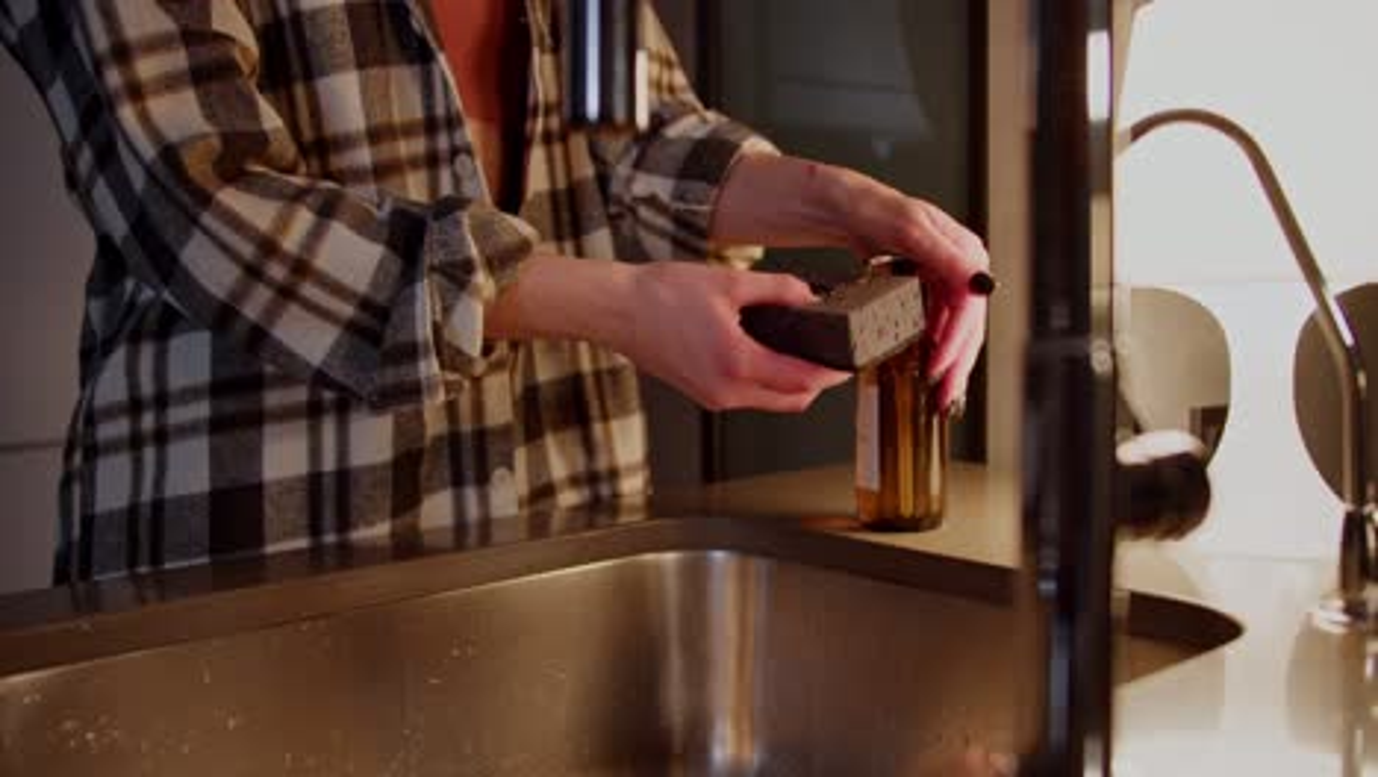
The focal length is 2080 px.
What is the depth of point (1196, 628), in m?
1.20
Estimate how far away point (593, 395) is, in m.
1.53
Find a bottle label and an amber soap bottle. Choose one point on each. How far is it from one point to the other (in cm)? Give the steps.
Bottle label: at (870, 437), depth ≈ 140.6 cm
Amber soap bottle: at (899, 445), depth ≈ 139.7 cm
Gap across the image ≈ 2.0 cm
Depth gap = 140.6 - 139.7 = 0.9 cm
Distance = sqrt(gap across the image^2 + depth gap^2) = sqrt(2.0^2 + 0.9^2) = 2.2 cm
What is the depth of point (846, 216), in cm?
143.7
